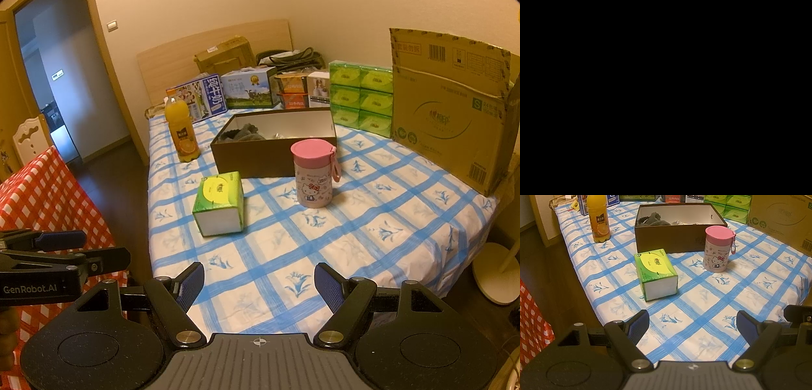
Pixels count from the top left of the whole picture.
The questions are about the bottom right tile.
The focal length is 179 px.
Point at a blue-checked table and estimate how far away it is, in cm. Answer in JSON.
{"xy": [722, 299], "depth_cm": 51.7}
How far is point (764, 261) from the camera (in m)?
0.678
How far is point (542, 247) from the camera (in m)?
1.500
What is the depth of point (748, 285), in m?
0.569
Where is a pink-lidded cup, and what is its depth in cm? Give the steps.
Position in the image: (718, 251)
Edges: (718, 272), (721, 225)
Apparent size = √((721 − 718)² + (272 − 225)²) = 47 px
True size ≈ 15.9 cm
Depth = focal length × true size / apparent size = 179 × 15.9 / 47 = 60.6 cm
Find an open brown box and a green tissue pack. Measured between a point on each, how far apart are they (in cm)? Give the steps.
Open brown box: pixel (677, 236), depth ≈ 63.6 cm
Green tissue pack: pixel (656, 274), depth ≈ 46.6 cm
Gap in the image plane ≈ 13.7 cm
Depth gap = 63.6 − 46.6 = 17.0 cm
Total distance = √(gap in the image plane² + depth gap²) = √(13.7² + 17.0²) = 21.8 cm
